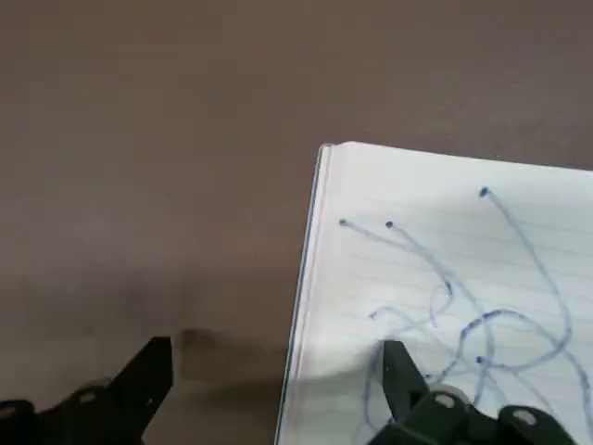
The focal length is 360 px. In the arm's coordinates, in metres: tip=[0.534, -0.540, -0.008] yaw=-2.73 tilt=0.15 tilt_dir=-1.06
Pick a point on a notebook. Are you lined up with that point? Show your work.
Notebook: pixel (454, 257)
Going straight down, the gripper lands at: (279, 344)
Gap right in the picture ~ 0.071 m
Gap up in the picture ~ 0.038 m
Picture right, in the arm's axes = (cos(yaw), sin(yaw)) = (cos(-2.73), sin(-2.73)) = (-0.916, -0.400)
Picture up, in the arm's axes = (-sin(yaw), cos(yaw)) = (0.400, -0.916)
Move = gap right * picture right + gap up * picture up = 0.071 * (-0.916, -0.400) + 0.038 * (0.400, -0.916) = (-0.050, -0.063) m
Goal = tip + move = (0.534, -0.540) + (-0.050, -0.063) = (0.484, -0.603) m
Distance to move = sqrt((-0.050)**2 + (-0.063)**2) = 0.080 m
Lined up (within 0.02 m)? 0.080 >= 0.02, so no
